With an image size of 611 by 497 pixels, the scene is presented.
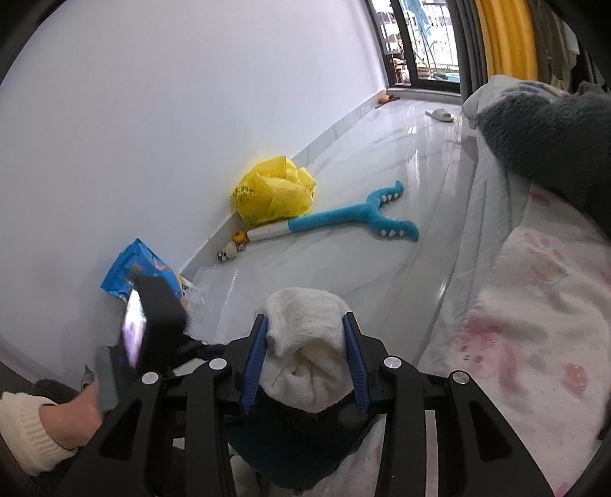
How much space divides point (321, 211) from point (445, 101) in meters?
1.553

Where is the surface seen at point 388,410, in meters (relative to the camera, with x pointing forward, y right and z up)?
(0.062, 0.027, -0.050)

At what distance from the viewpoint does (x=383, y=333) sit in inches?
21.73

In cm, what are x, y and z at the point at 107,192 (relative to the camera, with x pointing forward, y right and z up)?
(52.3, -62.1, 20.5)

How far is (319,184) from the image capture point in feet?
3.399

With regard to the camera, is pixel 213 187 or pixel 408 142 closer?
pixel 213 187

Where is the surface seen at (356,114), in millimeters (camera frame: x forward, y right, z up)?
(1368, 355, 986)

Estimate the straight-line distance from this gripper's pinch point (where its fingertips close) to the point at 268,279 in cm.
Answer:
66.4

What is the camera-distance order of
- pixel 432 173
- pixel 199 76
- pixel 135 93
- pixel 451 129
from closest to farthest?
pixel 135 93 < pixel 199 76 < pixel 432 173 < pixel 451 129

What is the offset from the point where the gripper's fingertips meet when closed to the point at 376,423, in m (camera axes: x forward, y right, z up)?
(0.092, 0.084, -0.161)

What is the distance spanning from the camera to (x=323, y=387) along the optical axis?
108mm

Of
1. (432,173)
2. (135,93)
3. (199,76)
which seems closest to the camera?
(135,93)

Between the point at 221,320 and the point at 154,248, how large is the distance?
0.357 metres

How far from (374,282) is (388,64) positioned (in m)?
2.030

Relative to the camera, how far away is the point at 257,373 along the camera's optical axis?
3.40 inches

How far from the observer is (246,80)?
74.0cm

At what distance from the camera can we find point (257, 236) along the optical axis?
2.943ft

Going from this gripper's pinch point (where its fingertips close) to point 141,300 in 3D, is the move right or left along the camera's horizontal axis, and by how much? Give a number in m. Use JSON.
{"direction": "left", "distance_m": 0.116}

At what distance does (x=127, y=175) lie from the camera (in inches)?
22.00

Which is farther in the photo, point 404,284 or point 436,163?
point 436,163

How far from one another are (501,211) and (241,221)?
3.013 ft

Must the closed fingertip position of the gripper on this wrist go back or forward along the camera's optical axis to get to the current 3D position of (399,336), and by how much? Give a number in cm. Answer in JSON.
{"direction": "forward", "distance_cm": 40.3}

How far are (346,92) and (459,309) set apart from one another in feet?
5.048

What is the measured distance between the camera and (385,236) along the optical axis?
2.417 ft

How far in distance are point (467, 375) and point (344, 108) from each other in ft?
5.175

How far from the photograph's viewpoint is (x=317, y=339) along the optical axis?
0.344 feet

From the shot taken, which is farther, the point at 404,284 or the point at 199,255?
the point at 199,255
